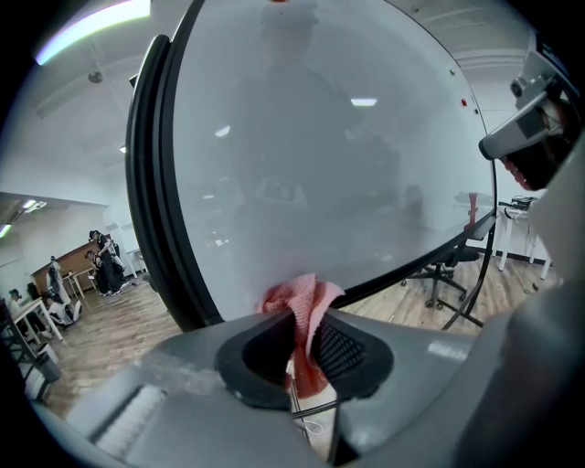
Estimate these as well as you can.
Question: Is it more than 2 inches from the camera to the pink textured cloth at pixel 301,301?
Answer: Yes.

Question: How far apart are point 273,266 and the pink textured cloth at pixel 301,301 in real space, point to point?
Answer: 1.6 inches.

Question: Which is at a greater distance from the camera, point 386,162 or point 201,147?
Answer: Point 386,162.

